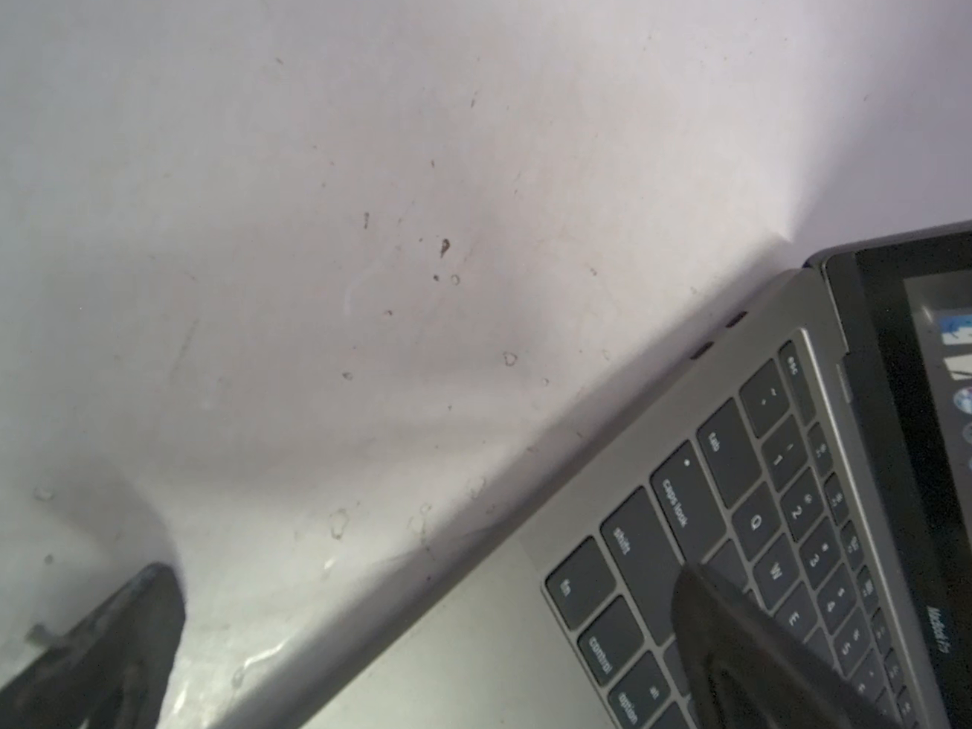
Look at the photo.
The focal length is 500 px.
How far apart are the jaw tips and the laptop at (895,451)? approx. 0.163 meters
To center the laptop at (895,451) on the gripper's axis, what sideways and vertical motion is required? 0.149 meters right / 0.023 meters down
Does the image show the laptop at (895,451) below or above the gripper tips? above
